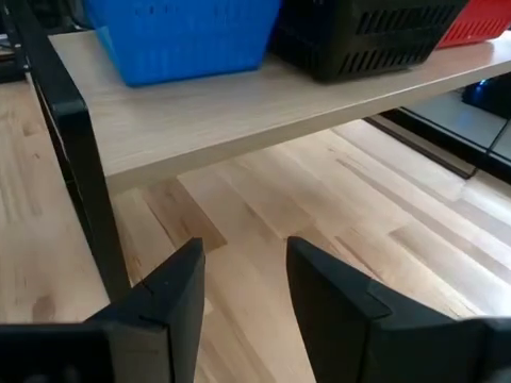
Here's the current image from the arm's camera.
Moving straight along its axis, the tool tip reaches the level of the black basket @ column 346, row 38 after 5 inches.
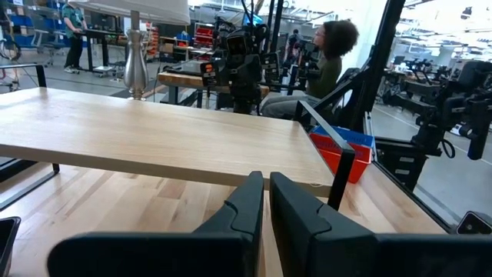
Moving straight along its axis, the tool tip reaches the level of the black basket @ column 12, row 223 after 5 inches.
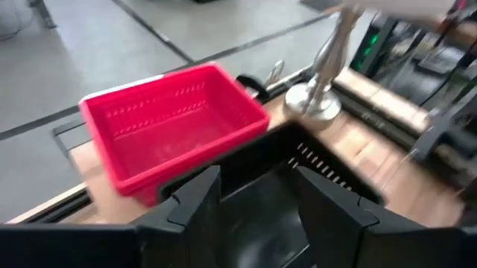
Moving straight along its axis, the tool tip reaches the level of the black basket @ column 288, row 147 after 6 inches.
